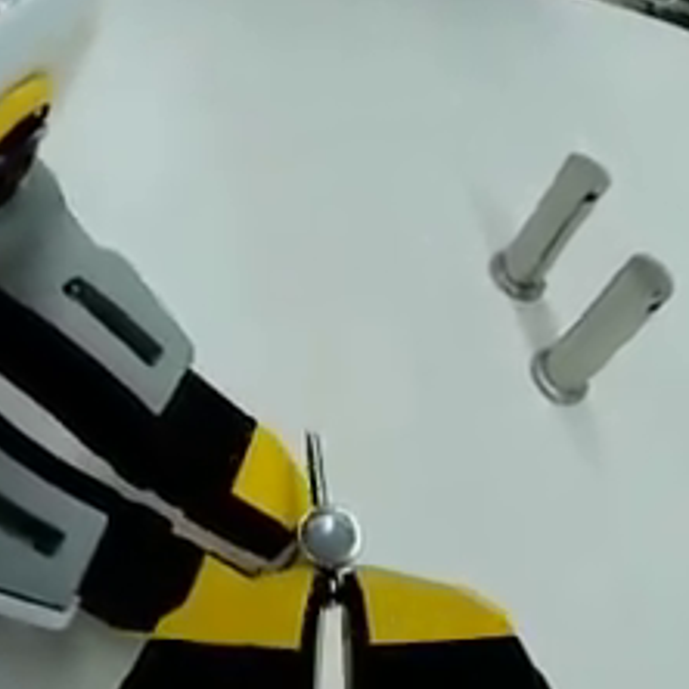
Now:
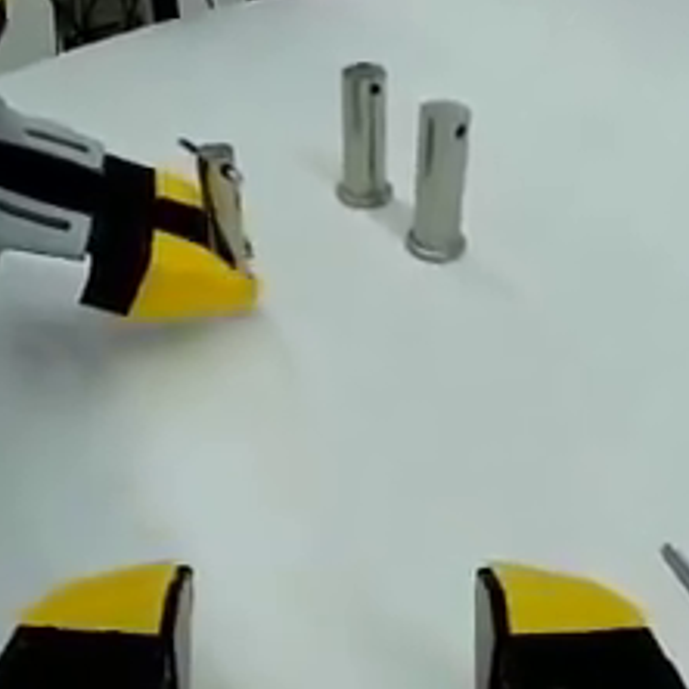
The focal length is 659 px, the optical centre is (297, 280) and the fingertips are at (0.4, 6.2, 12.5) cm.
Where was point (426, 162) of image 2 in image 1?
[601, 303]
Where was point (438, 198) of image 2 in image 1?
[591, 343]
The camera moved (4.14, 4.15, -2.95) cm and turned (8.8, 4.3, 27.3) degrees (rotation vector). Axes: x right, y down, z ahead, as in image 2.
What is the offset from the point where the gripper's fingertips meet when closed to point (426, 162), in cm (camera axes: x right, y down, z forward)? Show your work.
Match in image 1: (601, 303)
Lens distortion: too large to triangulate
Depth by eye ≈ 24.7 cm
Right of the camera ≈ 5.0 cm
Down from the camera ≈ -4.5 cm
Offset = (right, down, depth) − fingertips = (5.0, -4.5, 24.7) − (0.4, 6.2, 12.5) = (4.6, -10.7, 12.2) cm
Between the fingers? no
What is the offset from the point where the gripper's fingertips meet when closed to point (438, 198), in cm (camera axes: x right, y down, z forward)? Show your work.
Match in image 1: (591, 343)
Lens distortion: too large to triangulate
Depth by eye ≈ 25.4 cm
Right of the camera = (x − centre x) × depth / focal length = (438 − 297) × 25.4 / 659 = 5.4 cm
Down from the camera = (y − centre y) × depth / focal length = (198 − 280) × 25.4 / 659 = -3.2 cm
Offset = (right, down, depth) − fingertips = (5.4, -3.2, 25.4) − (0.4, 6.2, 12.5) = (5.0, -9.4, 12.9) cm
Between the fingers? no
